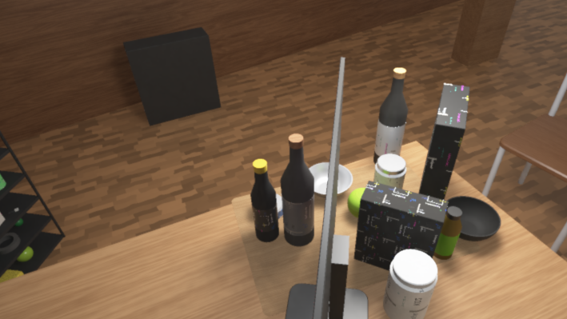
What's the as-the-crow-flies distance from the bowl at <476, 218> to the bottle at <392, 119>? I need it in cm. -> 33.2 cm
Okay, how far behind the box at <445, 141> does the bottle at <392, 119> sit? I need it in cm. -> 20.6 cm
Need depth of the bowl at <476, 218> from the camera. I need it in cm. -> 98.5 cm
Which of these is closer to the viewer: pixel <344, 221> or pixel <365, 234>? -> pixel <365, 234>
